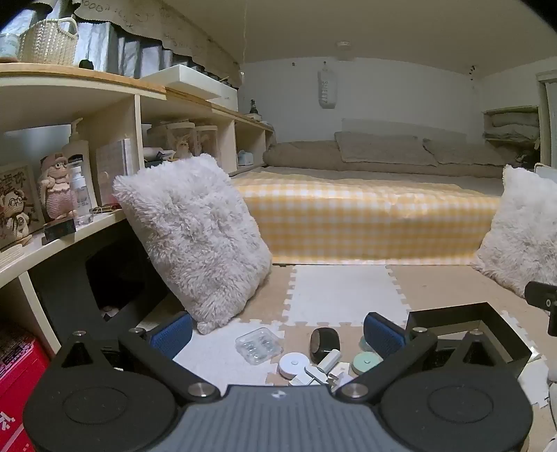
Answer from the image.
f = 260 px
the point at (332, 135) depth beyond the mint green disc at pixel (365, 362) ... 5.0 feet.
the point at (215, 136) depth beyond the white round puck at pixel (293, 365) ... 2.0 feet.
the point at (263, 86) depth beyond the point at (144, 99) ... 4.5 feet.
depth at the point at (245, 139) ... 5.5 feet.
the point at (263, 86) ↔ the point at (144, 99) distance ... 5.6 feet.
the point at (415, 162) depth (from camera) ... 5.2 feet.
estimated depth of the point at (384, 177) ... 5.1 feet.
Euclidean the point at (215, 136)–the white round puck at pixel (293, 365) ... 3.2 feet.
